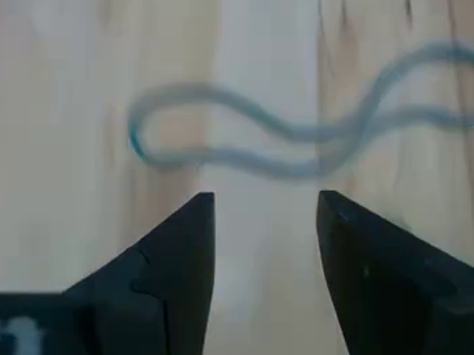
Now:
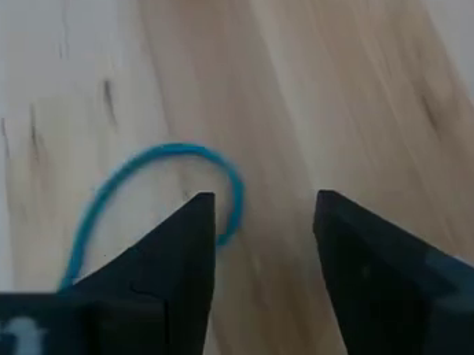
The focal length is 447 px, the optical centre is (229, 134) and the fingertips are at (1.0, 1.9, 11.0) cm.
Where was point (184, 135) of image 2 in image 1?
[463, 42]
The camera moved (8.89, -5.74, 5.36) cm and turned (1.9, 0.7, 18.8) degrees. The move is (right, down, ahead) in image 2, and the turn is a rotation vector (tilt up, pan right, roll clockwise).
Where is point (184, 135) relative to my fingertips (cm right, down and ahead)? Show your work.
Same point in image 1: (463, 42)
Lens distortion: small
Corrected for the turn = (463, 42) rotated by (-1.9, -0.7, -18.8) degrees = (415, -11)
Disparity in x = 415 − 184 = 231 px
Pixels from centre = 415 − 229 = 186 px
Depth = (focal length × move right − pixels from centre × move ahead) / disparity = (447 × 8.89 − 186 × 5.36) / 231 = (3973.83 − 996.96) / 231 = 2976.87 / 231 = 12.9 cm
Right of the camera = (x − centre x) × depth / focal length = (184 − 229) × 12.9 / 447 = -1.3 cm
Down from the camera = (y − centre y) × depth / focal length = (135 − 134) × 12.9 / 447 = 0.0 cm
Offset = (right, down, depth) − fingertips = (-1.3, 0.0, 12.9) − (1.0, 1.9, 11.0) = (-2.3, -1.9, 1.9) cm
Is that point where the fingertips would close? no
